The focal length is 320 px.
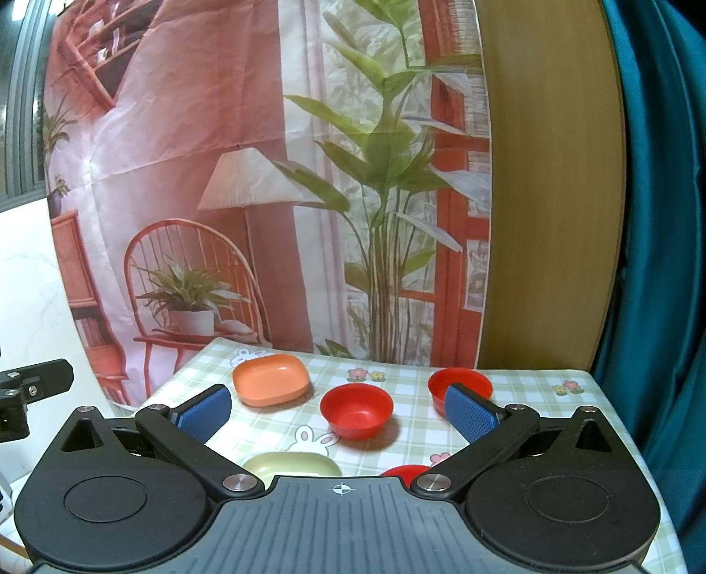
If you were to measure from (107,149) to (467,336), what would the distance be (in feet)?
3.24

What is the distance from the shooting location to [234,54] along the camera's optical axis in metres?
0.51

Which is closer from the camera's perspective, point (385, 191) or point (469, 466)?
point (469, 466)

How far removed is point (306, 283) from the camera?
72.2 cm

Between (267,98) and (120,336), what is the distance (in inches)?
32.15

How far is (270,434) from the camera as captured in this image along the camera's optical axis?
1.696ft

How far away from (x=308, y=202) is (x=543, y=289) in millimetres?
521

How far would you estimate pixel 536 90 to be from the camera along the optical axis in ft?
1.51

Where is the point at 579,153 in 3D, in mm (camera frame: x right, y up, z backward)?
(484, 314, -479)

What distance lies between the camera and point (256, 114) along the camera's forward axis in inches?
21.98

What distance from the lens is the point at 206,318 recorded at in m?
0.82

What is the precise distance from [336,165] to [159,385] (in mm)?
798

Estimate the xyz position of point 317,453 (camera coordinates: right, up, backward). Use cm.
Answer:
(-3.0, -20.3, -43.7)

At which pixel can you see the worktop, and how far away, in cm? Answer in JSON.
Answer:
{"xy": [521, 393], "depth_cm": 57.0}

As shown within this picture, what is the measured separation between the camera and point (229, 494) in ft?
0.17

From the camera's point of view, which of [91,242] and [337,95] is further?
[91,242]

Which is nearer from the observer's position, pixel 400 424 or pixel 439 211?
pixel 400 424

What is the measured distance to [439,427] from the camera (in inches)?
20.23
